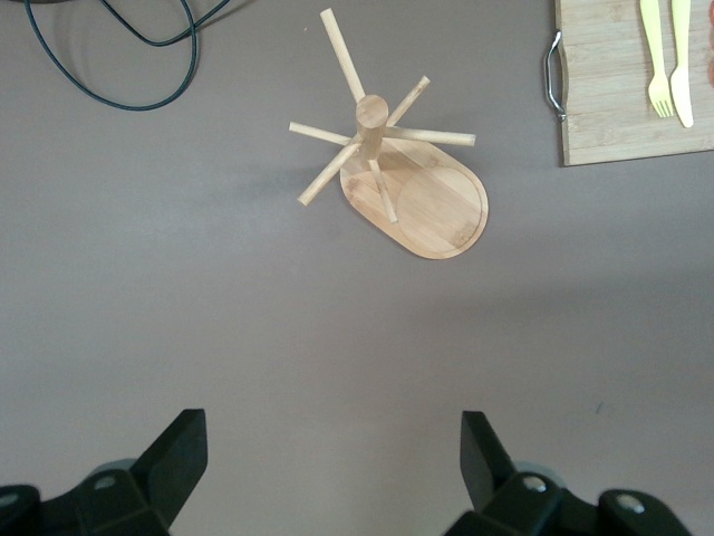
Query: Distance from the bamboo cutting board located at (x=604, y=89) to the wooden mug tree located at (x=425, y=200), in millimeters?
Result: about 278 mm
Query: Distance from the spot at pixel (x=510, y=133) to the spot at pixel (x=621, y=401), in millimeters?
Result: about 429 mm
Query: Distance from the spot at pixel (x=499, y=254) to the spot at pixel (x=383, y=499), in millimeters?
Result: about 413 mm
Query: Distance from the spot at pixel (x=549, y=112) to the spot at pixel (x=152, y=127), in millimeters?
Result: about 554 mm
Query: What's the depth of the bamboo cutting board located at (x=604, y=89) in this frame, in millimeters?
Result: about 573 mm
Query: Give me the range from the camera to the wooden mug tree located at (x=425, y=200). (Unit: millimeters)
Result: about 599 mm
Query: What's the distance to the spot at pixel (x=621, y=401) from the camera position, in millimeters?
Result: about 641 mm
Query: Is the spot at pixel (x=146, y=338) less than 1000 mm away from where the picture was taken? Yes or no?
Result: yes
